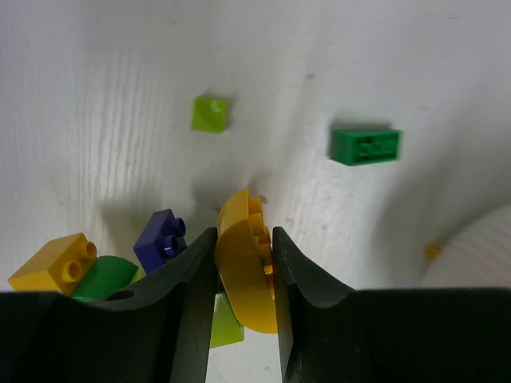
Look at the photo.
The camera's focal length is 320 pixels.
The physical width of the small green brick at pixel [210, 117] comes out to 0.018 m.
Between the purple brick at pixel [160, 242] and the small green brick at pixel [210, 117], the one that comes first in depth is the purple brick.
